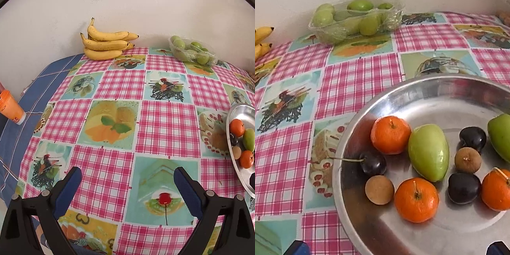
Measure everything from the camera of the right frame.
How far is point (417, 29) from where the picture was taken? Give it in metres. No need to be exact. 0.40 metres.
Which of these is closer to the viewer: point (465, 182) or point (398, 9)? Point (465, 182).
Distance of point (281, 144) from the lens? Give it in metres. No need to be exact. 0.26 metres.
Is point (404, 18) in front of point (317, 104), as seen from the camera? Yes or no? No.
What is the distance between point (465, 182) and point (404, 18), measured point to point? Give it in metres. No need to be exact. 0.42 metres.
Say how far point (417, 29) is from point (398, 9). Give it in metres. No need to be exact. 0.06 metres.
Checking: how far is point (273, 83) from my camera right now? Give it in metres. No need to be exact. 0.36 metres.
